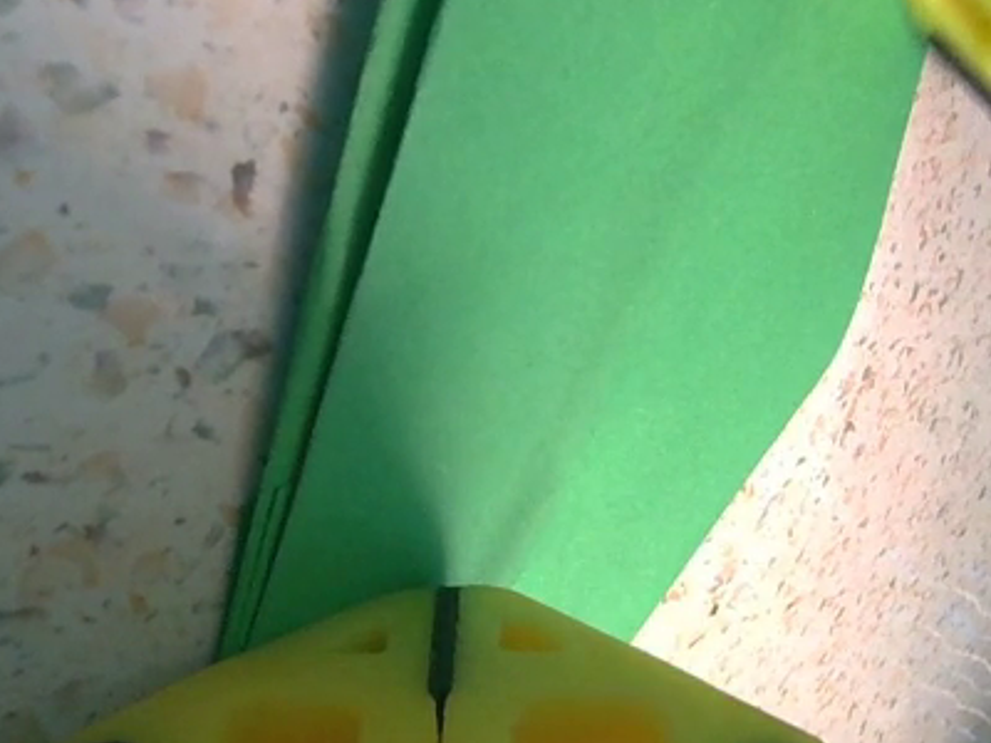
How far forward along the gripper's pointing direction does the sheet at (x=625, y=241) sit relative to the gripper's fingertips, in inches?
Around 0.7 in

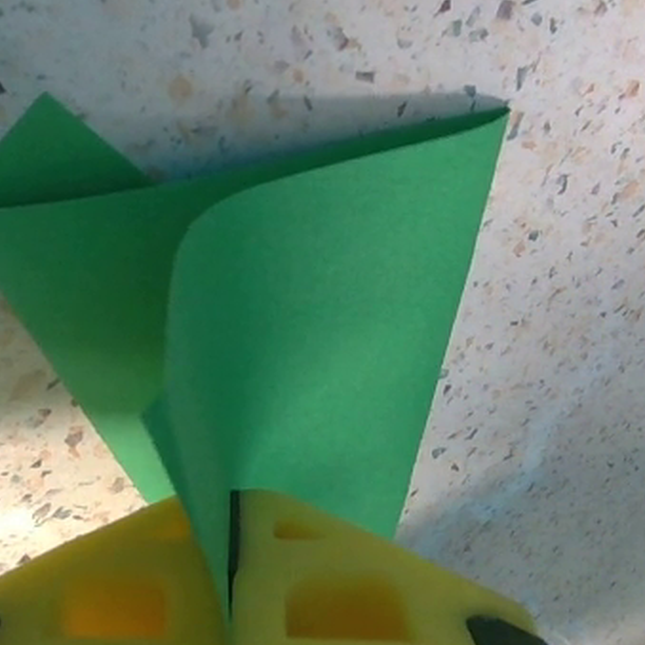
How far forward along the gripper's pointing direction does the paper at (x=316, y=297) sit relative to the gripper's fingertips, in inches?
Around 1.0 in

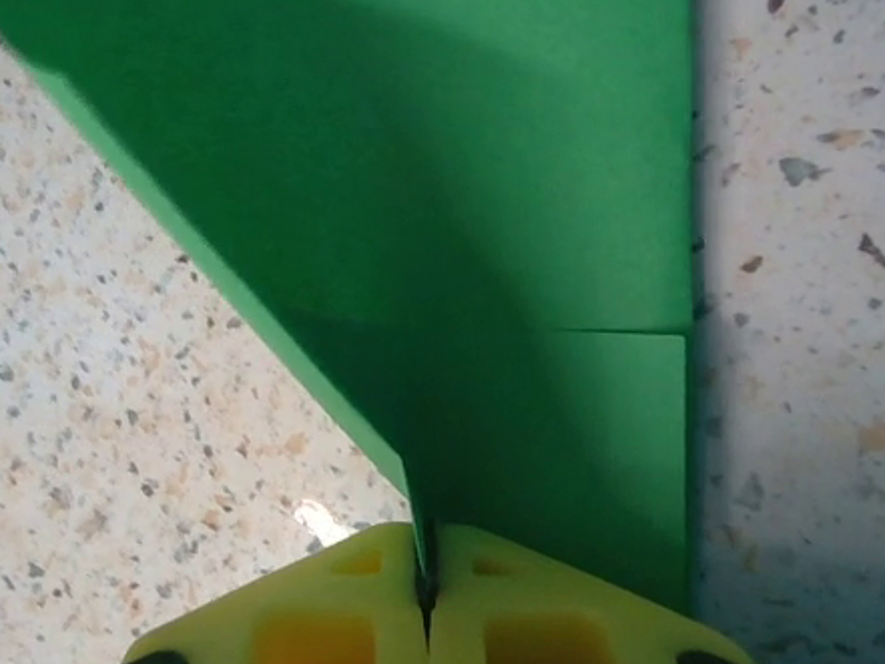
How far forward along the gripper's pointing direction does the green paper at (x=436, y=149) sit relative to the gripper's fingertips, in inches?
Around 1.3 in

